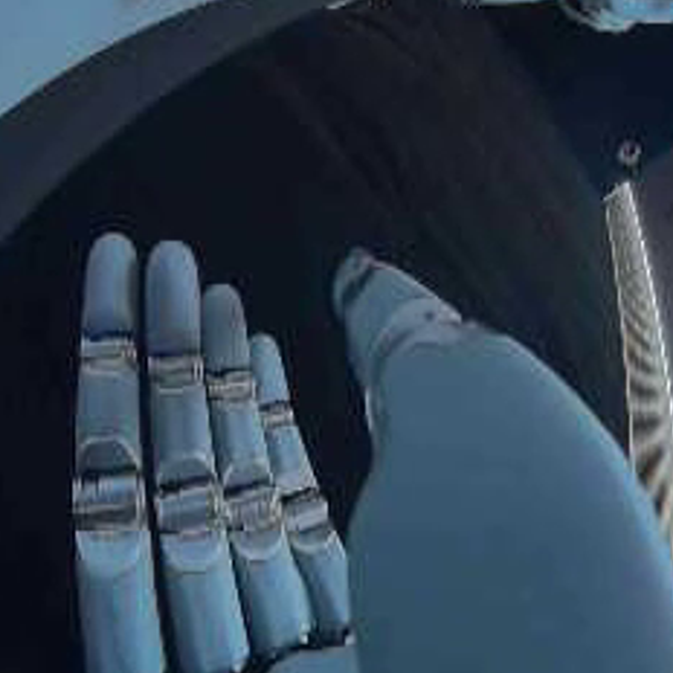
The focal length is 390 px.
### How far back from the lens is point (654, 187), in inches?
~84.3 inches

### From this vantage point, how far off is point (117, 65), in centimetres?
~18.8 centimetres

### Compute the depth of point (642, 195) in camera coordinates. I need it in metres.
~2.222 metres

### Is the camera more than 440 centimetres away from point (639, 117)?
no

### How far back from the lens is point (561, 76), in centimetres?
~221.9 centimetres

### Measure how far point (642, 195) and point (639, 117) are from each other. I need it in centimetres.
~45.6 centimetres

